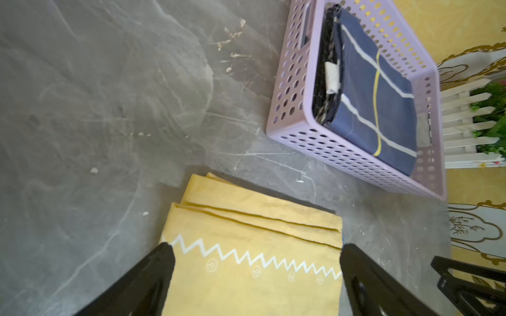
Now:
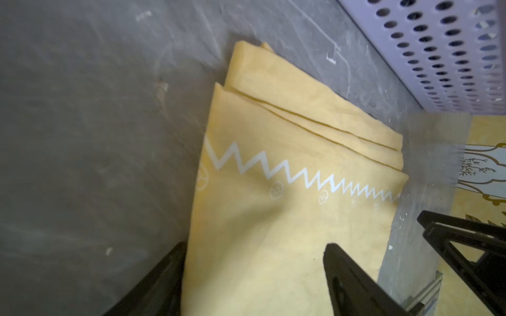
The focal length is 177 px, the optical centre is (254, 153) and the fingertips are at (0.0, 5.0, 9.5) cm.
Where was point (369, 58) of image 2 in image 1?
[327, 171]
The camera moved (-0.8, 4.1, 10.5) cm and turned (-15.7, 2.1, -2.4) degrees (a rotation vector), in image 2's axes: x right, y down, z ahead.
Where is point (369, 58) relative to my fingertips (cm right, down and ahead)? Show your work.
In image 1: (327, 171)
Lens distortion: small, but non-square pixels can throw off triangulation
Depth ≈ 17.2 cm
Right of the camera ≈ 11.2 cm
Down from the camera ≈ -8.6 cm
Offset = (right, down, depth) − fingertips = (11.2, -8.6, 17.2) − (0.0, 5.0, 9.5) = (11.2, -13.6, 7.7) cm
If I closed now, would that point be between the fingertips? no
